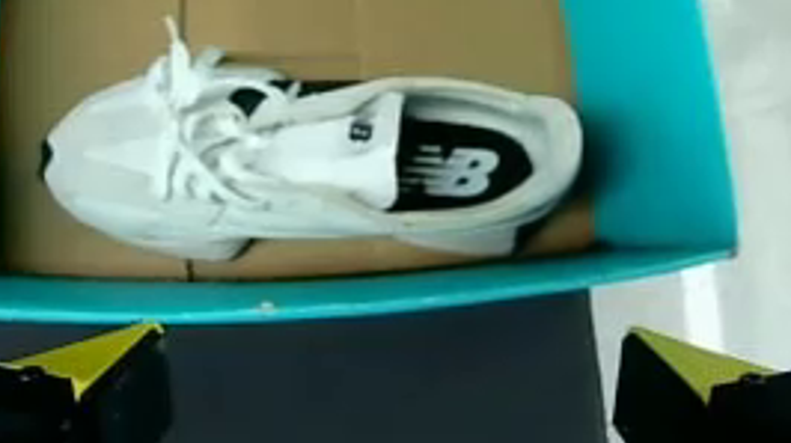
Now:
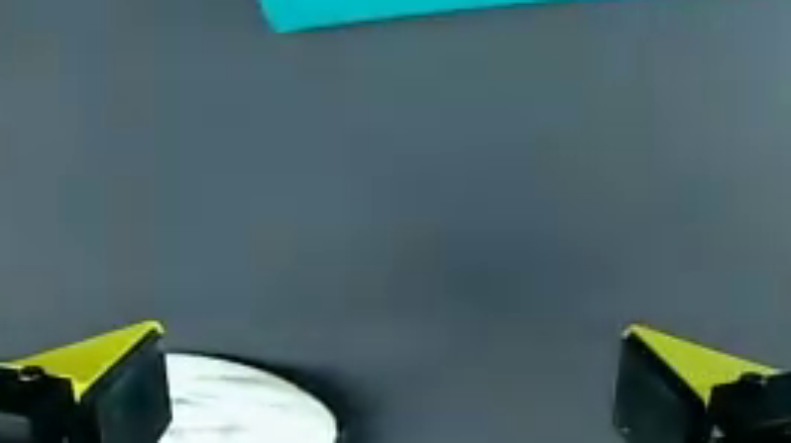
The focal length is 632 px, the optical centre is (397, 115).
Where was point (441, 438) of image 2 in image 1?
out of view
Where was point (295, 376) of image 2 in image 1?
out of view
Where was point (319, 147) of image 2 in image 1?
hidden
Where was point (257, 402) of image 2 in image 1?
out of view
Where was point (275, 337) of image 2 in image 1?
out of view
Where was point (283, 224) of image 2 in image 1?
out of view
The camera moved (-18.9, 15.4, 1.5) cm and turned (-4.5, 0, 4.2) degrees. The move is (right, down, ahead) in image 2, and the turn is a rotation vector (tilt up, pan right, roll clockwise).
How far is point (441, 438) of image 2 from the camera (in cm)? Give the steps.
Match in image 1: out of view, so can't triangulate
Estimated depth ≈ 31.1 cm
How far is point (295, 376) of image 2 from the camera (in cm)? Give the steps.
Match in image 1: out of view, so can't triangulate
Estimated depth ≈ 30.9 cm
